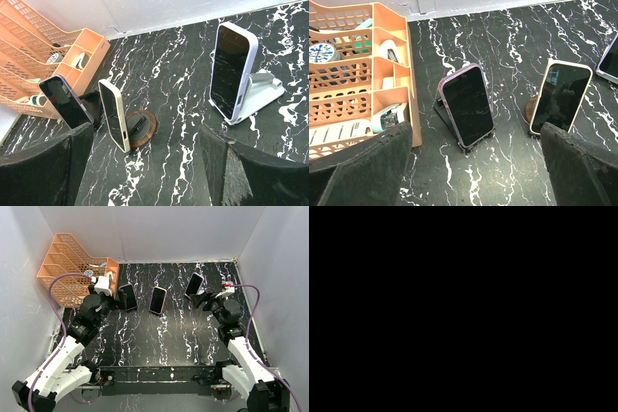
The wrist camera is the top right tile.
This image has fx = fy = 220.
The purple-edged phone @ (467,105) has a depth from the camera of 0.349 m.
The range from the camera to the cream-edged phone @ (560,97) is 0.382 m.
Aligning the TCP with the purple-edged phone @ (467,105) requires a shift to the left.
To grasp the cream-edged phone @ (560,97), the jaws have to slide right.
